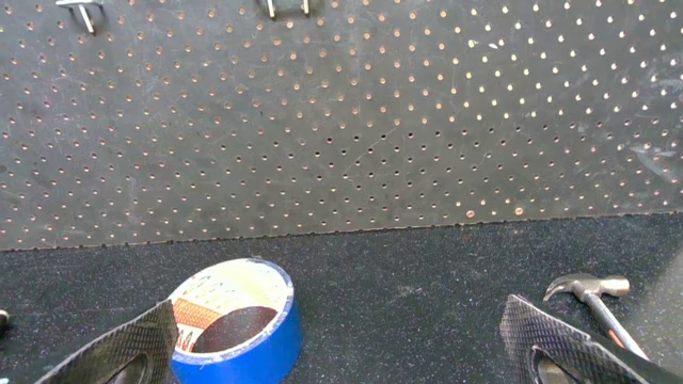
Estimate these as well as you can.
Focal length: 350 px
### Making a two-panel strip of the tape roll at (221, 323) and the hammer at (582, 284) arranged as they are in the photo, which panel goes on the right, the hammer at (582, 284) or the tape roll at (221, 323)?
the hammer

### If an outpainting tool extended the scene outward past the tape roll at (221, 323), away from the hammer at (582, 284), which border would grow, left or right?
left

